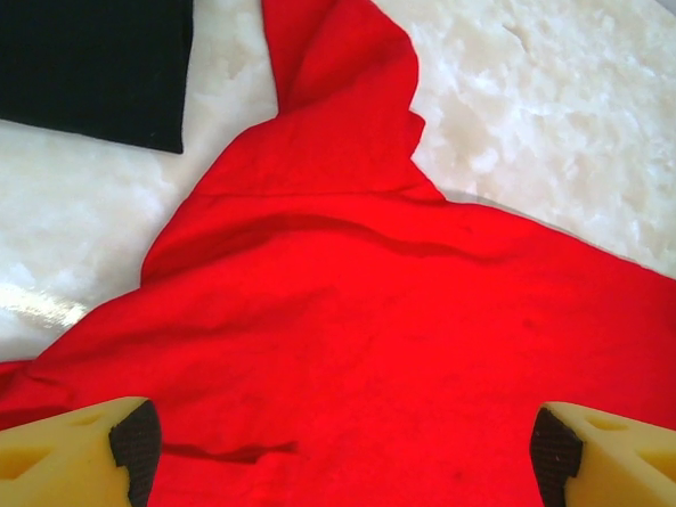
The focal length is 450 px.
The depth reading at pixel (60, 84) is 18.6 cm.
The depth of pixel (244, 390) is 23.0 cm.
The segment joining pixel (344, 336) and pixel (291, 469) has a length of 7.4 cm.
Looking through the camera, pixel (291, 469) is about 23.2 cm away.
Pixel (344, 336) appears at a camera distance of 24.8 cm.
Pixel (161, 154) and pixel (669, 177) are 41.2 cm apart.
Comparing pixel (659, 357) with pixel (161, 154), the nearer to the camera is pixel (161, 154).
